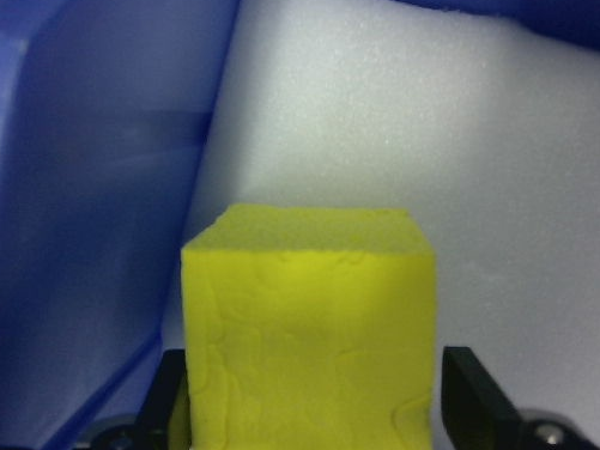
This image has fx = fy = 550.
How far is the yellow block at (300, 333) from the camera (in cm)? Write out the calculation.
Physical size ~ 5.8 cm
Opposite edges: (184, 331), (435, 336)
Size in the image = sqrt((435 - 184)**2 + (336 - 331)**2) = 251 px
Depth = focal length * physical size / size in the image = 550 * 5.8 / 251 = 12.7 cm
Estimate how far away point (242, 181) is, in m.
0.186
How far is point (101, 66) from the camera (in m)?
0.108
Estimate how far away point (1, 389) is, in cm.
10.5
